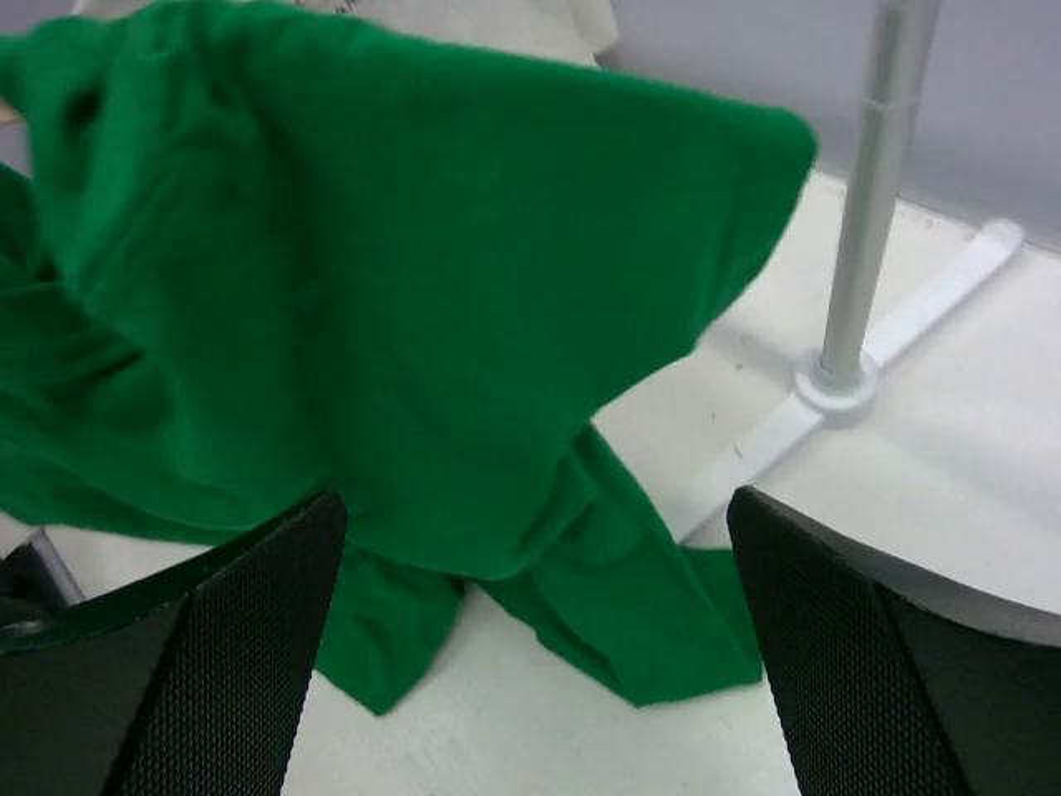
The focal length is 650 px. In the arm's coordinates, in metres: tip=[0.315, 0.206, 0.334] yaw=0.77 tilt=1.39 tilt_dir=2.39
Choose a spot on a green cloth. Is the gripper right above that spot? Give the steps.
Green cloth: pixel (352, 257)
Going straight down, the gripper lands at: (655, 662)
Gap right in the picture ≈ -0.053 m
Gap up in the picture ≈ 0.071 m
Picture right, in the arm's axes = (cos(yaw), sin(yaw)) = (cos(0.77), sin(0.77)) = (0.718, 0.696)
Picture up, in the arm's axes = (-sin(yaw), cos(yaw)) = (-0.696, 0.718)
Move = gap right × picture right + gap up × picture up = -0.053 × (0.718, 0.696) + 0.071 × (-0.696, 0.718) = (-0.087, 0.014) m
Goal = tip + move = (0.315, 0.206) + (-0.087, 0.014) = (0.228, 0.220) m
Length of the move = √((-0.087)² + 0.014²) = 0.088 m
Lined up (within 0.02 m)? 0.088 ≥ 0.02, so no
